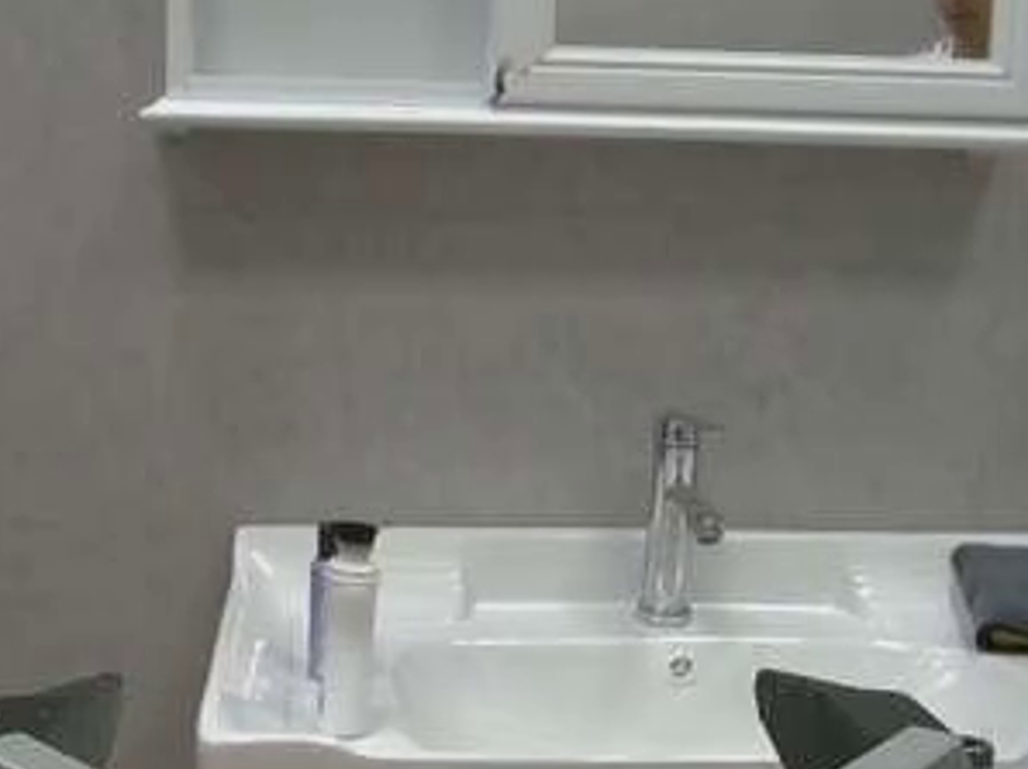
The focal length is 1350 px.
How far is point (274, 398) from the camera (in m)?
1.25
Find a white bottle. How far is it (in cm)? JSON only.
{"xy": [346, 577], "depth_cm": 90.6}
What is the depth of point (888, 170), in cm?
125.1
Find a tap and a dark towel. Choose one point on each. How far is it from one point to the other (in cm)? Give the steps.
Tap: pixel (684, 522), depth ≈ 119.7 cm
Dark towel: pixel (1022, 608), depth ≈ 115.1 cm
Difference in the image plane ≈ 28.9 cm
Depth difference = 119.7 - 115.1 = 4.6 cm
Distance = sqrt(difference in the image plane^2 + depth difference^2) = sqrt(28.9^2 + 4.6^2) = 29.3 cm
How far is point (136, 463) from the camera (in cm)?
124.6
